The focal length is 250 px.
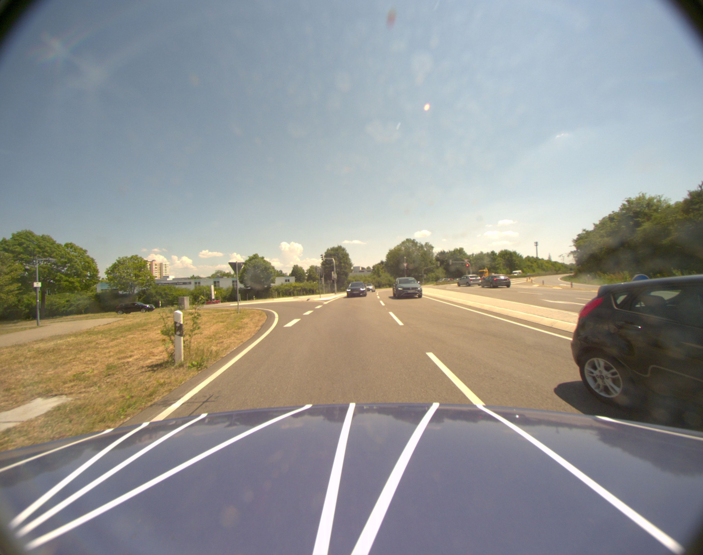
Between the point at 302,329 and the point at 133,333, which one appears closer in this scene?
the point at 302,329

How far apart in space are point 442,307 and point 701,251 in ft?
94.5

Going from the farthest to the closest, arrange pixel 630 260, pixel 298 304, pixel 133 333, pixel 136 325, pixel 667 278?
pixel 630 260
pixel 667 278
pixel 298 304
pixel 136 325
pixel 133 333

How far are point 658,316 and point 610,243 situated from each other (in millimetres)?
43982

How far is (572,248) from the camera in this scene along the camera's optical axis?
50.3m

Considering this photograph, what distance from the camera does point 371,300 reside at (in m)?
19.1

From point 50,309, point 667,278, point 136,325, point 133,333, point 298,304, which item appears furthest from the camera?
point 50,309

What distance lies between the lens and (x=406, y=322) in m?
8.90

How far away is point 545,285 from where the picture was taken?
28.0 meters

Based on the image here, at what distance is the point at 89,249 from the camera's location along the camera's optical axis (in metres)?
43.5

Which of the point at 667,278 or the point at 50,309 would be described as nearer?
the point at 667,278

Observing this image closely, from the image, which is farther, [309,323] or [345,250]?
[345,250]

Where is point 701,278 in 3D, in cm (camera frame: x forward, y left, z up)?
(1952, -2756, 10)

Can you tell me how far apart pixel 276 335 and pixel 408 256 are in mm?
75332

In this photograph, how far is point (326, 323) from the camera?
9328mm

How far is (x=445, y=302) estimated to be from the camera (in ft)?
50.2

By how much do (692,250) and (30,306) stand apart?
98508 mm

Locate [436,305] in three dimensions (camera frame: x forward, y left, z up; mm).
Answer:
(14115, -4799, -1433)

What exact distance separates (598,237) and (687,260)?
14.3 m

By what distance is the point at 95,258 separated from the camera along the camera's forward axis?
43976mm

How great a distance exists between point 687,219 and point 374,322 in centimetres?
3149

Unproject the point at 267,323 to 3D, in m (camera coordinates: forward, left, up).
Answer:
(9.88, 3.42, -1.75)

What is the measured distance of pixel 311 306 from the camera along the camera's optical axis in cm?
1660
